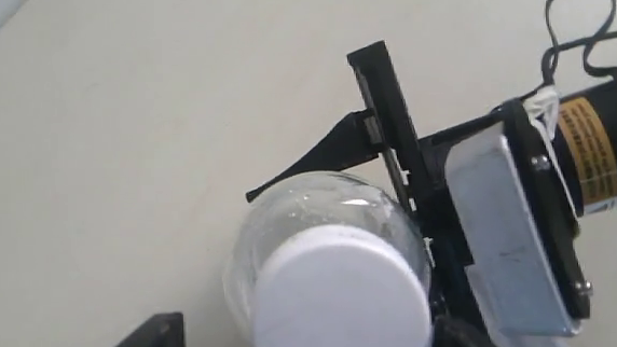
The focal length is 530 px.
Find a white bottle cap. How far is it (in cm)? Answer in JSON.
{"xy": [342, 323], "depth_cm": 9.8}
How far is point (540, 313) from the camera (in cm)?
16.3
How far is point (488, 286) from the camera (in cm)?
16.9
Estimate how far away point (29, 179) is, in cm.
37.3
